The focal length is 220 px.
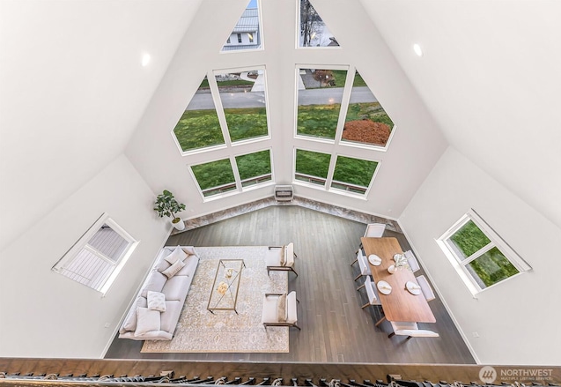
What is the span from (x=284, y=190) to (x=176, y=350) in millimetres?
4690

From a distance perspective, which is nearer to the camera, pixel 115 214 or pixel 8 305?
pixel 8 305

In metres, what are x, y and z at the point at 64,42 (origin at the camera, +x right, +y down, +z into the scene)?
(-1.69, -1.18, 1.72)

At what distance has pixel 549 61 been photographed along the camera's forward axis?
1.40 metres

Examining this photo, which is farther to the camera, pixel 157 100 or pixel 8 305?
pixel 157 100

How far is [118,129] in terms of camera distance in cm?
387

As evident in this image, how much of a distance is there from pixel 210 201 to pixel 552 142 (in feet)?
21.9

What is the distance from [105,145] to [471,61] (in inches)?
203

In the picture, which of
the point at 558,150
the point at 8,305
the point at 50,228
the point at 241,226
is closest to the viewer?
the point at 558,150

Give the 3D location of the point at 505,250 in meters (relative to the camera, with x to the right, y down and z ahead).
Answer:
(3.55, 0.90, 3.44)

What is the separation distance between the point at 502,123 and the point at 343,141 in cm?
349

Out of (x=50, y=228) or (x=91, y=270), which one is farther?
(x=91, y=270)

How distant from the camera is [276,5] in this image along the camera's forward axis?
165 inches

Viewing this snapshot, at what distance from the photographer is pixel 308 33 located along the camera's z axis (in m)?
4.46

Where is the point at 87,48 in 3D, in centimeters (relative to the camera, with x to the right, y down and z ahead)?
(-175, -131, 198)

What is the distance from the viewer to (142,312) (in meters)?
4.05

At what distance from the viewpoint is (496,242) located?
3608 mm

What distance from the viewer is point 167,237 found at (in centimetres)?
620

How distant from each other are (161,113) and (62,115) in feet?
8.91

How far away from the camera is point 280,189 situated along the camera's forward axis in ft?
23.0

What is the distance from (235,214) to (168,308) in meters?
3.14

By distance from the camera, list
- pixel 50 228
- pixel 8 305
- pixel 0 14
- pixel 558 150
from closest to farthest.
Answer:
pixel 0 14, pixel 558 150, pixel 8 305, pixel 50 228

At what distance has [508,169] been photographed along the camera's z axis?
297 cm
